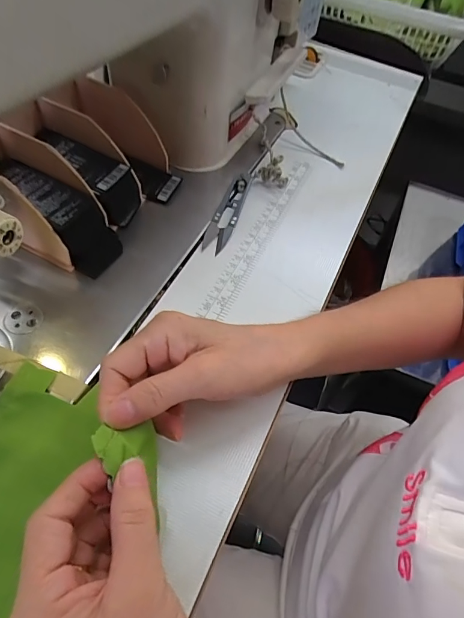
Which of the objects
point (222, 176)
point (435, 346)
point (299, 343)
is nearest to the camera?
point (299, 343)

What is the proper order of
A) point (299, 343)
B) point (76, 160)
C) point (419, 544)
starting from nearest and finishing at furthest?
point (419, 544) < point (299, 343) < point (76, 160)

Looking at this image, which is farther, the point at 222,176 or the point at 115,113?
the point at 222,176

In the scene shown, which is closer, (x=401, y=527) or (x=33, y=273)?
(x=401, y=527)

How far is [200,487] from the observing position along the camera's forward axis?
0.831 ft

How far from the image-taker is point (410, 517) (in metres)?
0.203

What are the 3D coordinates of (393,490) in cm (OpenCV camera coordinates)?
(9.3, 10.5, 23.3)

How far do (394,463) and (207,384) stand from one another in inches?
5.25

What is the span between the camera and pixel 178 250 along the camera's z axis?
365mm

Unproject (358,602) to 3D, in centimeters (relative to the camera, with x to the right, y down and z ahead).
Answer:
(7.1, 16.5, 22.5)

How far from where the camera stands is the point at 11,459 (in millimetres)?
246

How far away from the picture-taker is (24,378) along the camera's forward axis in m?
0.277

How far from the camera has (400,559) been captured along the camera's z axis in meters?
0.199

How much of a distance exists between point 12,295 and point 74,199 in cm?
8.7

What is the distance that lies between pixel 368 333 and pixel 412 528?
0.126 metres

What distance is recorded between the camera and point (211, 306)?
13.10 inches

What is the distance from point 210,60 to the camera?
35.0 centimetres

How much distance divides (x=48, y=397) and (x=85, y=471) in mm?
96

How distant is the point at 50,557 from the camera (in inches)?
6.62

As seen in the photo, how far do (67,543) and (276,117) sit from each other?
468 mm

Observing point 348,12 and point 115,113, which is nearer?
point 115,113

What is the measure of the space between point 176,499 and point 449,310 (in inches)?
9.76

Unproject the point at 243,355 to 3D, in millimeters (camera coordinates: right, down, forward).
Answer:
(6, 25, 227)
